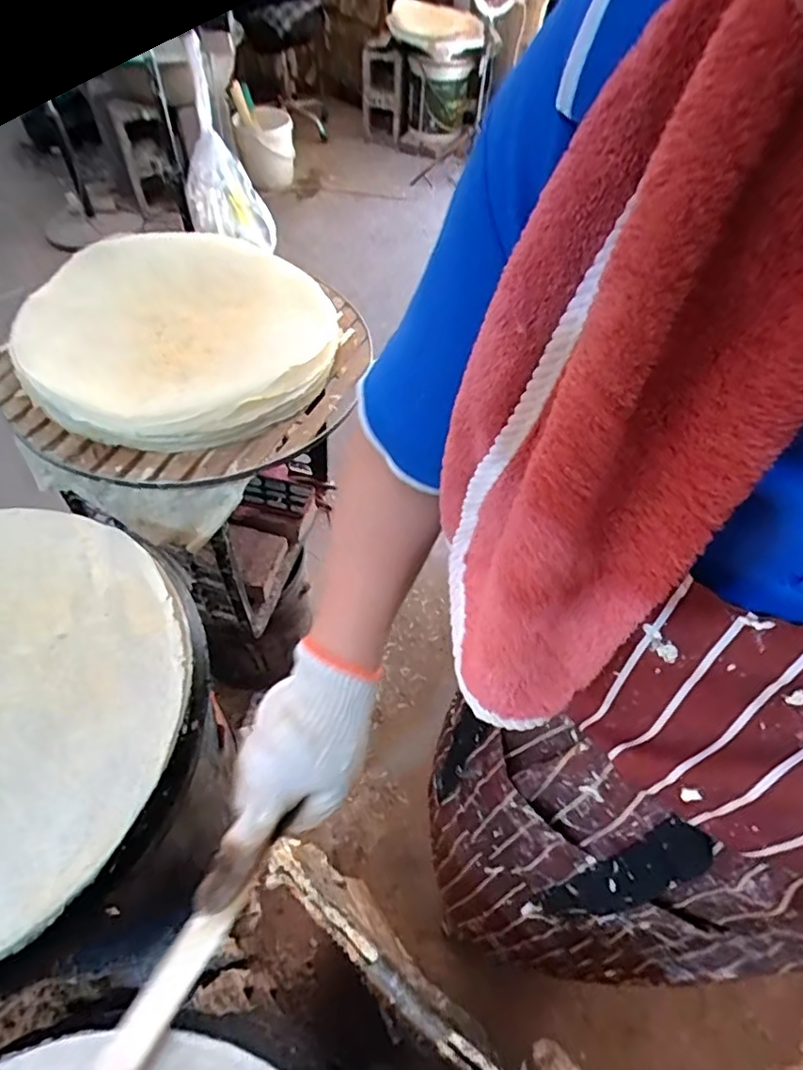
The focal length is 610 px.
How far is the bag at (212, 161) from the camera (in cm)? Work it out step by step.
Edge pixels: (184, 36), (273, 252)
Actual span ≈ 35.6 cm
Apparent span = √((273 − 184)² + (252 − 36)²) = 234 px
Depth = focal length × actual span / apparent span = 610 × 35.6 / 234 = 92.8 cm
